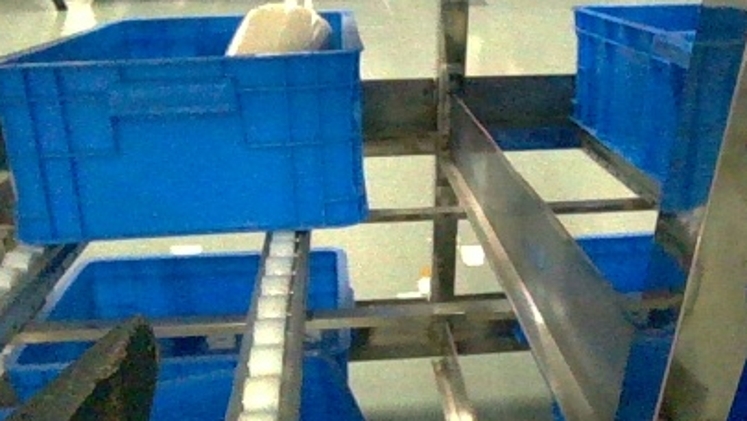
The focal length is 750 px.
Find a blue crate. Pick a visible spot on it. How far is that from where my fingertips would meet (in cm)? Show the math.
Where the fingertips would meet: at (474, 347), depth ≈ 10.0 cm
Blue crate: at (141, 133), depth ≈ 63.1 cm
Forward = object depth - fingertip depth = 63.1 - 10.0 = 53.1 cm
Right of the fingertips ≈ -23.5 cm
Down from the fingertips ≈ -6.0 cm
Total distance = √(forward² + right² + down²) = √(53.1² + (-23.5)² + (-6.0)²) = 58.4 cm
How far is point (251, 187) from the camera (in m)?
0.662
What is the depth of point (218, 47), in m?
1.001
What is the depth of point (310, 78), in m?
0.631
